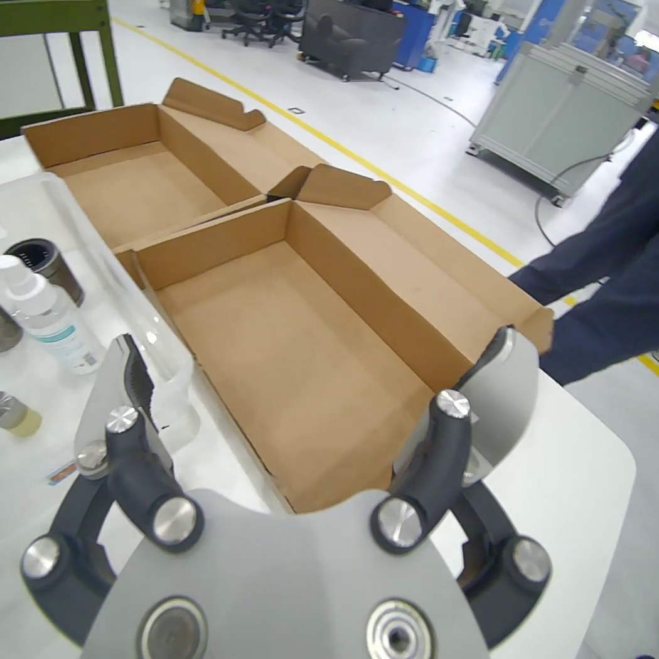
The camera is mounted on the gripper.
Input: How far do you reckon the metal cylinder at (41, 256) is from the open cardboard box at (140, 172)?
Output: 259 mm
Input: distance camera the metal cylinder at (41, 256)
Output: 298 mm
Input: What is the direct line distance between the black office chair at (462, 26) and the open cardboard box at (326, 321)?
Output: 6523 mm
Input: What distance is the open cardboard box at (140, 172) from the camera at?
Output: 489 mm
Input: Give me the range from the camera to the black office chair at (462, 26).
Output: 4335 mm
